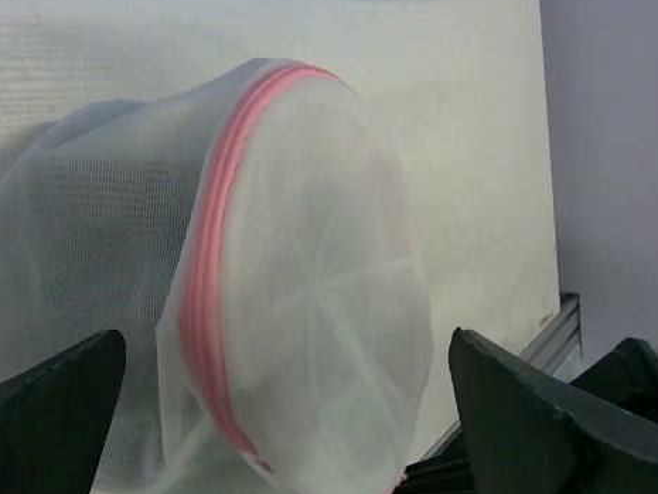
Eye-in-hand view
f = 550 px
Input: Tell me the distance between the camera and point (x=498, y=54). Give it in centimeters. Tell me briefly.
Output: About 56.1 cm from the camera.
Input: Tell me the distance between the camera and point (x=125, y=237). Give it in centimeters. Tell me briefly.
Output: About 16.8 cm from the camera.
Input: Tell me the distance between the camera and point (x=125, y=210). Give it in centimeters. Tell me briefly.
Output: About 16.7 cm from the camera.
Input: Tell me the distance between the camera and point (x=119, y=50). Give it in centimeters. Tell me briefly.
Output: About 25.7 cm from the camera.
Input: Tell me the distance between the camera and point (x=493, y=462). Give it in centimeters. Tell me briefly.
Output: About 11.5 cm from the camera.
